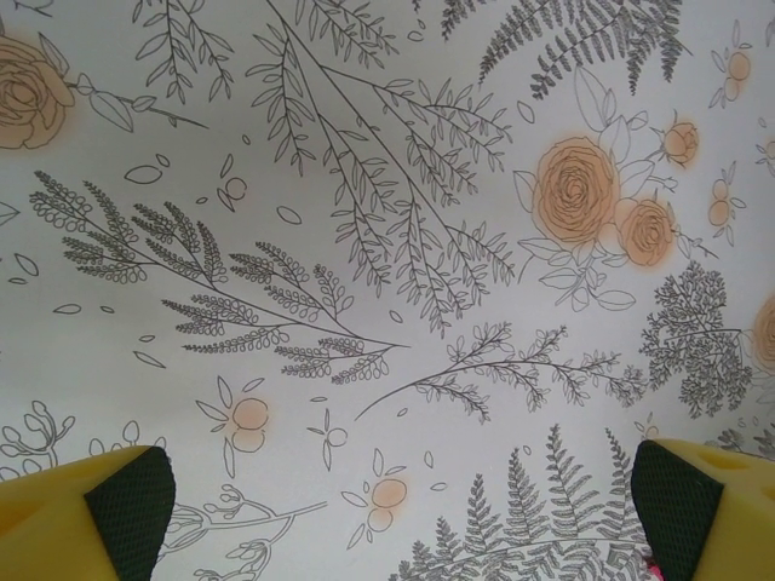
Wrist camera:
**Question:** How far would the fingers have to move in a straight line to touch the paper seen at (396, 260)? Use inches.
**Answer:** 3.0

